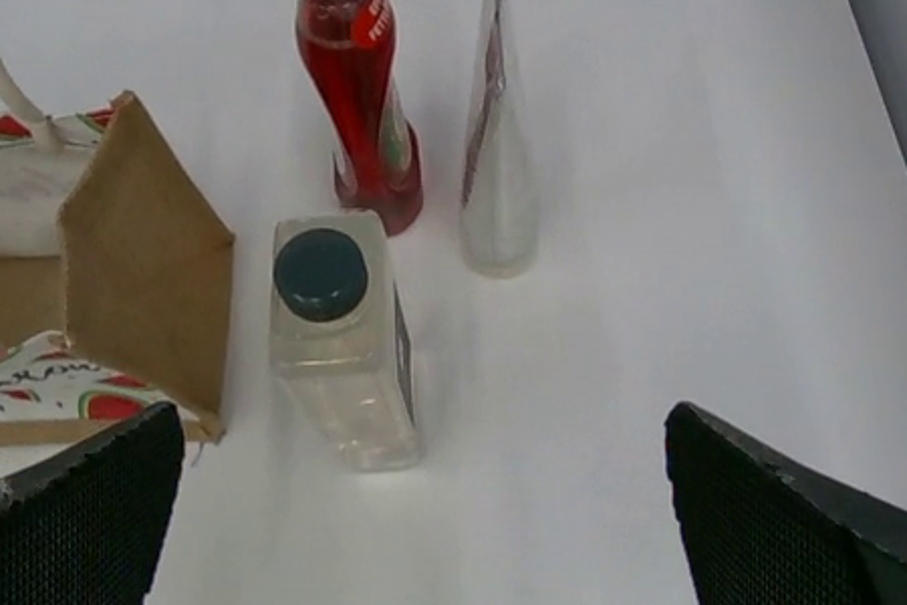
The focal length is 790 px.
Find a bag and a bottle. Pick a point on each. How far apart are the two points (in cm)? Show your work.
Bag: at (91, 307), depth ≈ 34.2 cm
Bottle: at (343, 11), depth ≈ 36.5 cm
Offset across the image ≈ 17.4 cm
Depth offset = 36.5 − 34.2 = 2.3 cm
Total distance = √(offset across the image² + depth offset²) = √(17.4² + 2.3²) = 17.6 cm
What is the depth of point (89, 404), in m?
0.426
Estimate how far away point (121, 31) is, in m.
0.598
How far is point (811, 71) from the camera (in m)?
0.541
